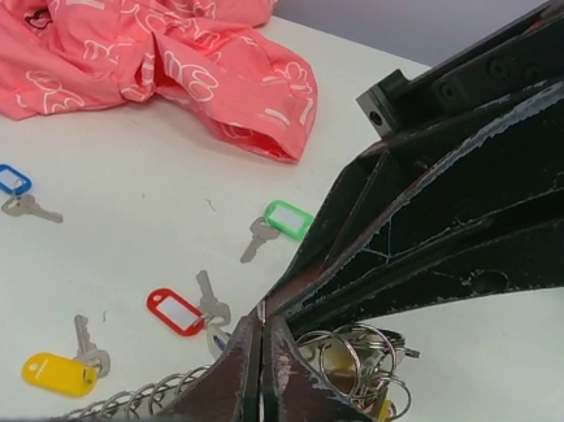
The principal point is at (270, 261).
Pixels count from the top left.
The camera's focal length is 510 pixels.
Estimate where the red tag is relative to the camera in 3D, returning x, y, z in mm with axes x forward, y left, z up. (356, 63, -38)
